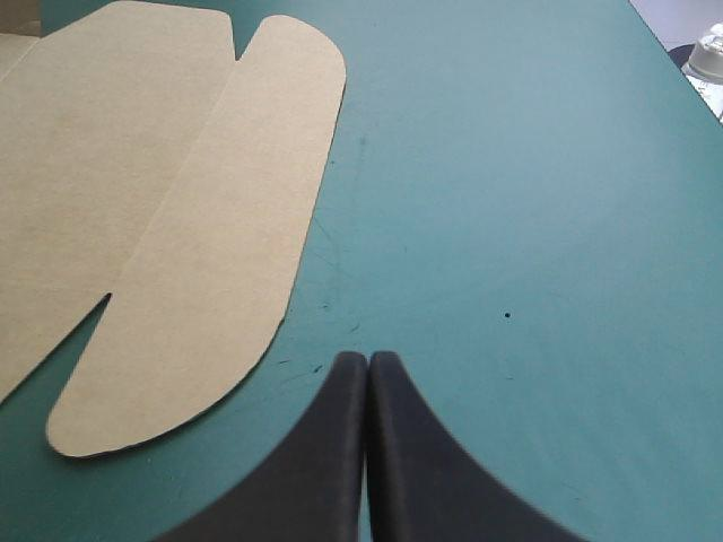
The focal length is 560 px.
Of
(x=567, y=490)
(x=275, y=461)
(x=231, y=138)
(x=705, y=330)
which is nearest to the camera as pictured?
(x=275, y=461)

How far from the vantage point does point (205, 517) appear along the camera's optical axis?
6.3cm

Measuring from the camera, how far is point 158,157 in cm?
41.7

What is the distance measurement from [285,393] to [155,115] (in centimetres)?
27.6

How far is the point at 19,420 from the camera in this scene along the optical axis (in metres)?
0.27

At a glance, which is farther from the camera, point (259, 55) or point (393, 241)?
point (259, 55)

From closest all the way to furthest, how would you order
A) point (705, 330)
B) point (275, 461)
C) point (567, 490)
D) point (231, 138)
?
point (275, 461), point (567, 490), point (705, 330), point (231, 138)

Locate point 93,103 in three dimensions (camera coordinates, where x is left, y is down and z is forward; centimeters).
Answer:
(21.7, -11.5, 45.7)

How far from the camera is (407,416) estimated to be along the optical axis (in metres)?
0.09

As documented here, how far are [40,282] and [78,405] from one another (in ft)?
0.30

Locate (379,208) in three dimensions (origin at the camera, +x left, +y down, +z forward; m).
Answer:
(-0.013, -0.026, 0.397)

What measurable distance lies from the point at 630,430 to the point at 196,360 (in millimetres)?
227

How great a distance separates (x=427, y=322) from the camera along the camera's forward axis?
32.7cm

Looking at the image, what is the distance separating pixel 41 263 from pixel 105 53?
0.26 meters

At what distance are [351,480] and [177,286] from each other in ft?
0.93

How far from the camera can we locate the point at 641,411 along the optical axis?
0.29m

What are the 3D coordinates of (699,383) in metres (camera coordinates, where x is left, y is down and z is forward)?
(-0.185, 0.075, 0.306)

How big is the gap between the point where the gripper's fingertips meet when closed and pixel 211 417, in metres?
0.18

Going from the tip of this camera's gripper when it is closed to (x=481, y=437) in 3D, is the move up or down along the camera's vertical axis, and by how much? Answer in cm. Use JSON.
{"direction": "down", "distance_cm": 6.4}

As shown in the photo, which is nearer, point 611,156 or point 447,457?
point 447,457

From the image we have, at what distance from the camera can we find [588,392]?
0.30 m

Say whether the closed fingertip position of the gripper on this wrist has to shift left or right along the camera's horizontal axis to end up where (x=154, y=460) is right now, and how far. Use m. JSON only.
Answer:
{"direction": "left", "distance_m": 0.098}

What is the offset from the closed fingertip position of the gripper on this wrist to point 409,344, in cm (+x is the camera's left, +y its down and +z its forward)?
(-2.6, 2.5, 19.3)

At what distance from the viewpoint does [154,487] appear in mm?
254

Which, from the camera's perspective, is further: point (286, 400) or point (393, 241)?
point (393, 241)

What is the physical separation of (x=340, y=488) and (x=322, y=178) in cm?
35.7

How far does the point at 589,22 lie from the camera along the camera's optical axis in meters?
0.64
